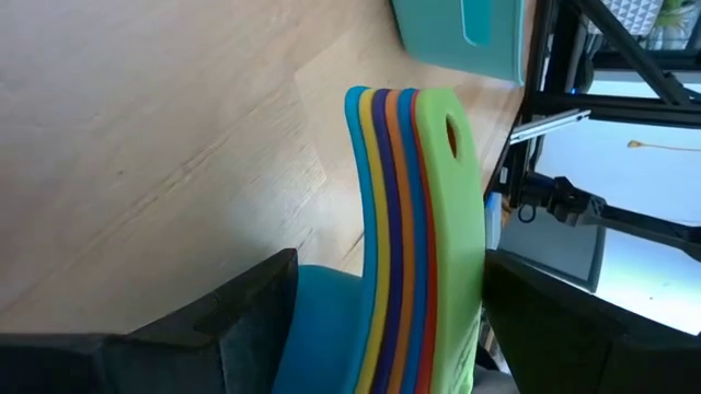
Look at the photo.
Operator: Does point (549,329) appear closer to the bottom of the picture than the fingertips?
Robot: yes
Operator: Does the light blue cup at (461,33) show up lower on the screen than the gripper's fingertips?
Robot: no
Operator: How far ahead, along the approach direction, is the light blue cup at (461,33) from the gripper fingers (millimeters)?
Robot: 71 mm
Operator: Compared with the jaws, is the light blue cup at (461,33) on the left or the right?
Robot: right
